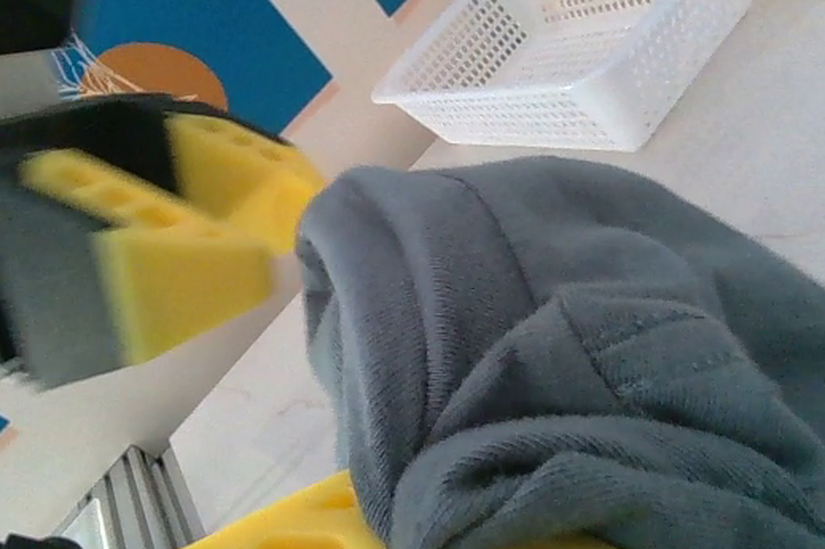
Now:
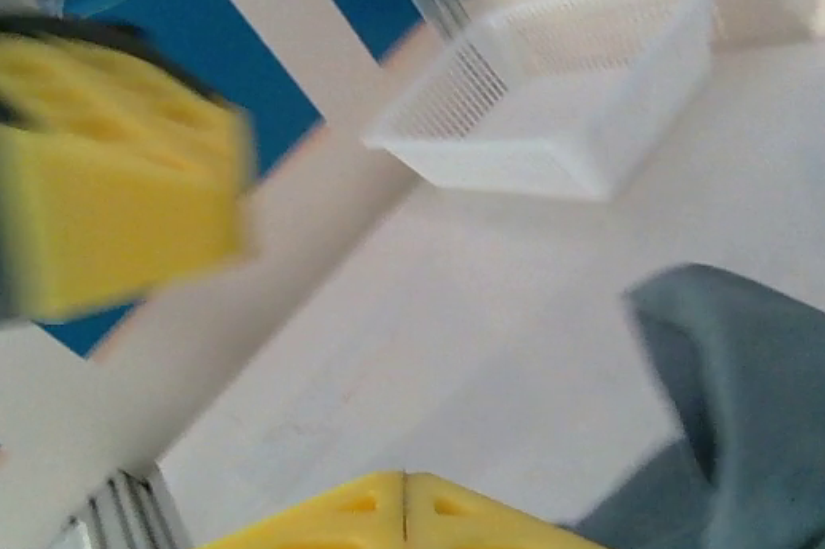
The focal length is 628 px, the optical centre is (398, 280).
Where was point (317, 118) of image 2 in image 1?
[326, 77]
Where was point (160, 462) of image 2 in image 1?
[172, 439]
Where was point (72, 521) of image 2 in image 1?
[86, 497]
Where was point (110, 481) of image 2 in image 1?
[124, 457]
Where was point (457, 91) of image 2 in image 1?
[473, 41]
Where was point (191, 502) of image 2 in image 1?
[202, 478]
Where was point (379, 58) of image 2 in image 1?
[390, 10]
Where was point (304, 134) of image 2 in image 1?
[313, 95]
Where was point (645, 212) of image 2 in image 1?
[678, 161]
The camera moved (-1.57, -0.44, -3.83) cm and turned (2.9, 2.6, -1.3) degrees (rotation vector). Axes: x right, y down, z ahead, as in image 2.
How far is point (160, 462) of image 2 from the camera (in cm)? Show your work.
Match in image 1: (172, 439)
Lens distortion: small
Without the rotation = (172, 439) rotated by (-2.9, -2.6, 1.3) degrees = (132, 471)
Shift in x = 132 − 160 = -28 px
Pixels from centre = 132 − 398 = -266 px
Depth = (focal length × move right − pixels from centre × move ahead) ÷ shift = (628 × (-1.57) − (-266) × (-3.83)) ÷ (-28) = (-985.96 − 1018.78) ÷ (-28) = -2004.74 ÷ (-28) = 71.6 cm
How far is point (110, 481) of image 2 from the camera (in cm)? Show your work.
Match in image 1: (124, 457)
Lens distortion: small
Without the rotation = (124, 457) rotated by (-2.9, -2.6, 1.3) degrees = (80, 489)
Shift in x = 80 − 110 = -30 px
Pixels from centre = 80 − 398 = -318 px
Depth = (focal length × move right − pixels from centre × move ahead) ÷ shift = (628 × (-1.57) − (-318) × (-3.83)) ÷ (-30) = (-985.96 − 1217.94) ÷ (-30) = -2203.9 ÷ (-30) = 73.5 cm
